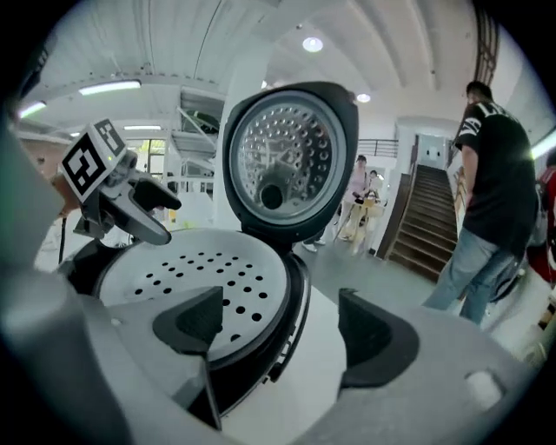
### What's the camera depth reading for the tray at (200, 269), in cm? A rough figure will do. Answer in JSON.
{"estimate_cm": 15}

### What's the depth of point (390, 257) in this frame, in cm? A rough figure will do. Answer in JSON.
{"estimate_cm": 167}

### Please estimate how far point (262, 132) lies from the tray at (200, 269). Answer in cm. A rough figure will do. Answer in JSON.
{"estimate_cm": 24}

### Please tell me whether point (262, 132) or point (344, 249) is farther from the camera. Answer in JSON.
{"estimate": "point (344, 249)"}

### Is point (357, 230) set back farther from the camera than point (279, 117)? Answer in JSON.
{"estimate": true}

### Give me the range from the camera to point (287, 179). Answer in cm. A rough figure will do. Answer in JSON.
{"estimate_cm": 21}

